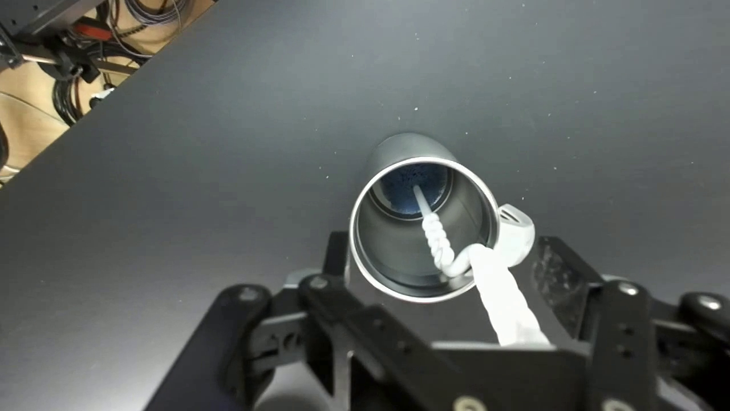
**Question:** Compare the depth of the spot at pixel column 538, row 233 and the spot at pixel column 90, row 392; which is closer to the camera?
**Answer:** the spot at pixel column 538, row 233

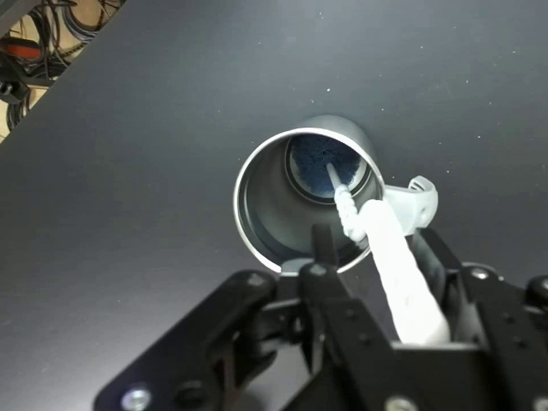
**Question:** Compare the depth of the spot at pixel column 261, row 354 and the spot at pixel column 95, row 301; which is closer to the camera?
**Answer:** the spot at pixel column 261, row 354

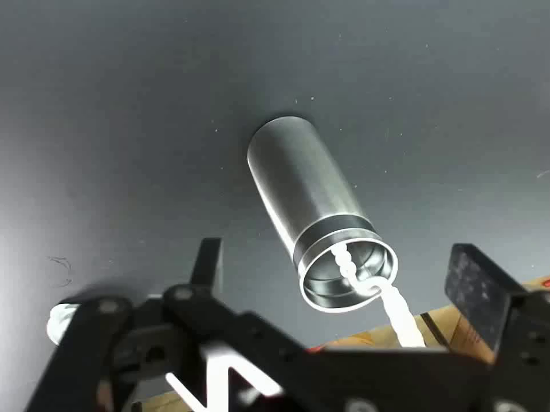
**Question:** Compare the depth of the brush @ column 403, row 317 and the spot at pixel column 420, row 309; which is closer to the camera?
**Answer:** the brush @ column 403, row 317

